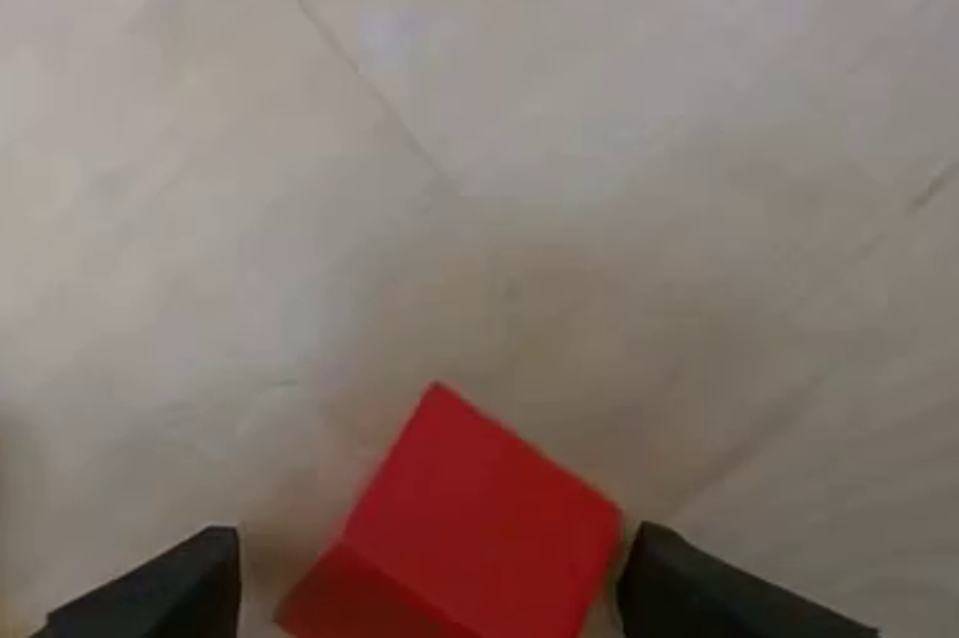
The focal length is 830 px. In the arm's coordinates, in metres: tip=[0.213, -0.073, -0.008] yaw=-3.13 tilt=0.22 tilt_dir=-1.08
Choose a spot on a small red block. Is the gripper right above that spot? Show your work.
Small red block: at (454, 563)
Spot straight below the gripper: (439, 552)
Offset right in the image ≈ 0.001 m
Offset up in the image ≈ 0.003 m
Image right, in the arm's axes = (cos(yaw), sin(yaw)) = (cos(-3.13), sin(-3.13)) = (-1.000, -0.012)
Image up, in the arm's axes = (-sin(yaw), cos(yaw)) = (0.012, -1.000)
Move = offset right × image right + offset up × image up = 0.001 × (-1.000, -0.012) + 0.003 × (0.012, -1.000) = (-0.001, -0.003) m
New position = tip + move = (0.213, -0.073) + (-0.001, -0.003) = (0.212, -0.076) m
Length of the move = √((-0.001)² + (-0.003)²) = 0.003 m
Lined up (within 0.02 m)? 0.003 < 0.02, so yes
